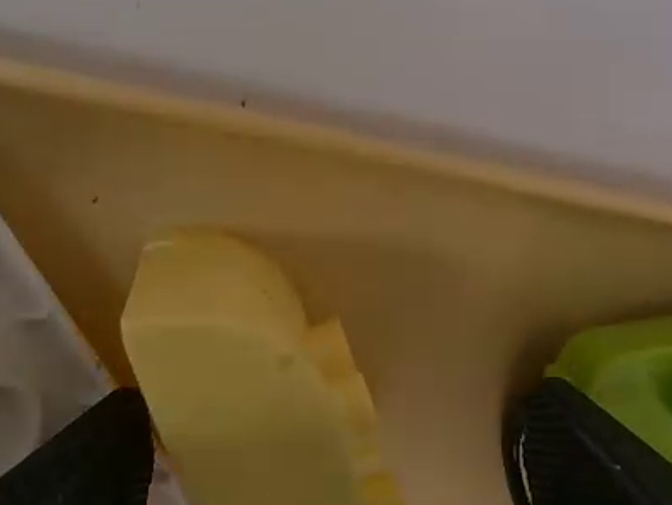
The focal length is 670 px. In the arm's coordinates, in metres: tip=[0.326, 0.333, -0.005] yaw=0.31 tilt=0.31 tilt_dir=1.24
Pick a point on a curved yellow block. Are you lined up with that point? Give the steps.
Curved yellow block: pixel (258, 430)
Going straight down, the gripper lands at: (342, 420)
Gap right in the picture ≈ -0.013 m
Gap up in the picture ≈ 0.006 m
Picture right, in the arm's axes = (cos(yaw), sin(yaw)) = (cos(0.31), sin(0.31)) = (0.952, 0.305)
Picture up, in the arm's axes = (-sin(yaw), cos(yaw)) = (-0.305, 0.952)
Move = gap right × picture right + gap up × picture up = -0.013 × (0.952, 0.305) + 0.006 × (-0.305, 0.952) = (-0.014, 0.002) m
Goal = tip + move = (0.326, 0.333) + (-0.014, 0.002) = (0.312, 0.335) m
Distance to move = √((-0.014)² + 0.002²) = 0.014 m
Lined up (within 0.02 m)? 0.014 < 0.02, so yes
